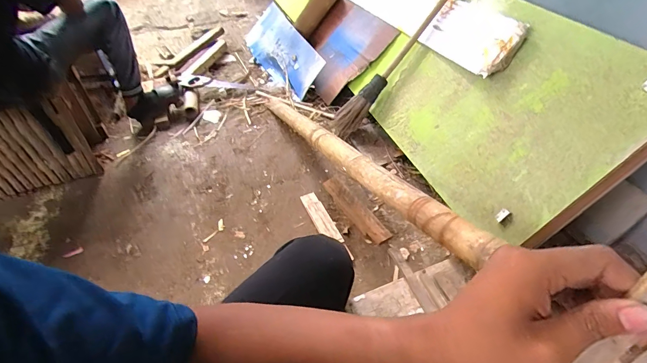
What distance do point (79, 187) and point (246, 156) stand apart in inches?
25.05

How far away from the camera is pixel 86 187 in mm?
1351

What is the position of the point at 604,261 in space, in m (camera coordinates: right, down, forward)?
(0.165, 0.047, 0.206)

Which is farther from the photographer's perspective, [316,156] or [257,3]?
[257,3]

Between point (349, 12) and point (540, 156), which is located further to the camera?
point (349, 12)

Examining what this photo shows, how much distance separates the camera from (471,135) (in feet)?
3.567

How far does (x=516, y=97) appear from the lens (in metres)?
1.007

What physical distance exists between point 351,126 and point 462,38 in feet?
1.693

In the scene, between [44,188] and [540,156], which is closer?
[540,156]

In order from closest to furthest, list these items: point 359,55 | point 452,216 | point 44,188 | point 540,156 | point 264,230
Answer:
point 452,216 → point 540,156 → point 264,230 → point 44,188 → point 359,55

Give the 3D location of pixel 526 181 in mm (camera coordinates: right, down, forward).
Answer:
(546, 1, 938)

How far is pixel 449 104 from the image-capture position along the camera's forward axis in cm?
119.3

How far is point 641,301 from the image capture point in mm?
191

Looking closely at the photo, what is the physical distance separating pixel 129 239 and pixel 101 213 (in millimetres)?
205

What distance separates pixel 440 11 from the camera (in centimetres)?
131.2

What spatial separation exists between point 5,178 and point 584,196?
1.871 meters

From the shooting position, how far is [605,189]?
33.50 inches

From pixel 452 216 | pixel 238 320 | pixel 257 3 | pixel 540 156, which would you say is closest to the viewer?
pixel 238 320

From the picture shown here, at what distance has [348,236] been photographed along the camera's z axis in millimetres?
1127

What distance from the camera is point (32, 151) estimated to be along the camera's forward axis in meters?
1.254

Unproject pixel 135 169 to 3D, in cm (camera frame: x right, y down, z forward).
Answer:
(-76.8, -5.1, 142.6)

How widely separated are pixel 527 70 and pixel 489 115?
158mm

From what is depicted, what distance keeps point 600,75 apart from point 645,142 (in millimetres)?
203
